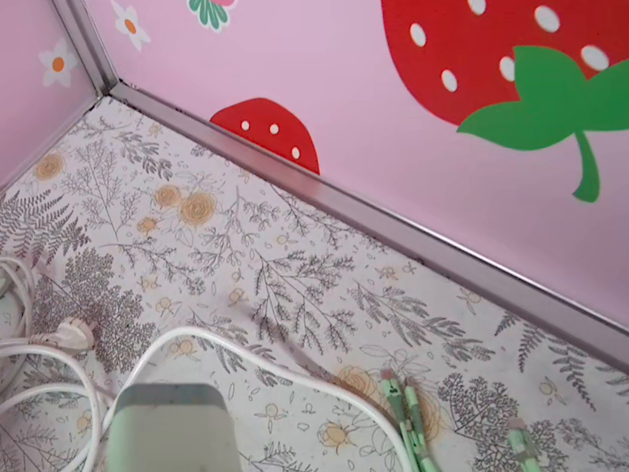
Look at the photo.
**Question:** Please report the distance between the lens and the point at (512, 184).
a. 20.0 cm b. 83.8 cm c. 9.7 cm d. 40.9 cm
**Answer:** d.

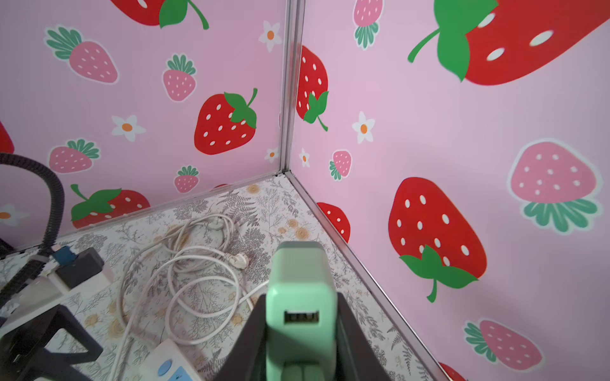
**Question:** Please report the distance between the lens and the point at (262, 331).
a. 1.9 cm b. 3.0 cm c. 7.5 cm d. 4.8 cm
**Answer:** c.

